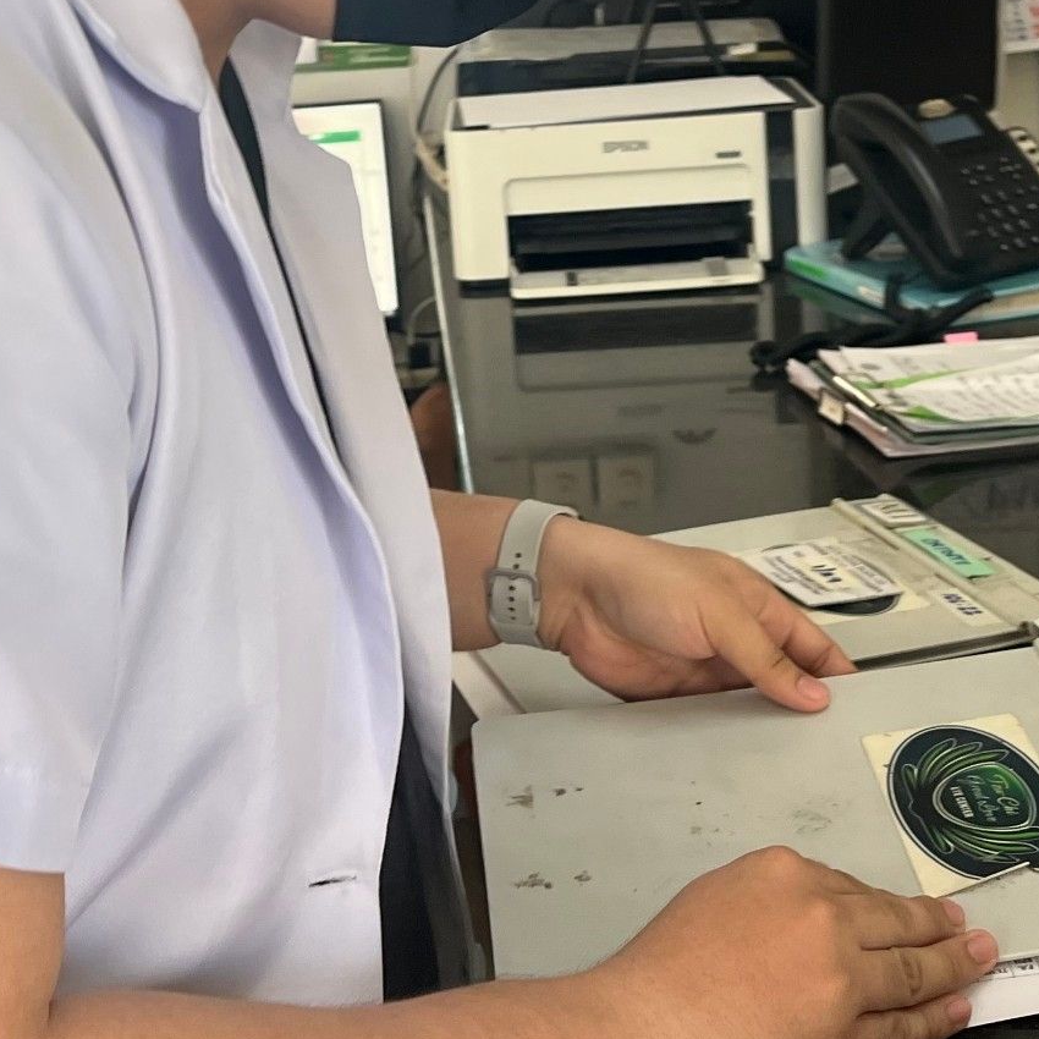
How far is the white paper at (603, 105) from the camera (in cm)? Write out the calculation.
Endpoints: (457, 115), (780, 88)
Real size ≈ 37.0 cm
Size in pixels = √((780 - 457)² + (115 - 88)²) = 324 px
Focal length ≈ 1940 px
Distance from the camera = focal length · real size / size in pixels = 1940 · 37.0 / 324 = 221.5 cm
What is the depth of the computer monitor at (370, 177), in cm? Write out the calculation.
Endpoints: (365, 100), (388, 319)
Real size ≈ 29.8 cm
Size in pixels = √((388 - 365)² + (319 - 100)²) = 220 px
Distance from the camera = focal length · real size / size in pixels = 1940 · 29.8 / 220 = 262.8 cm
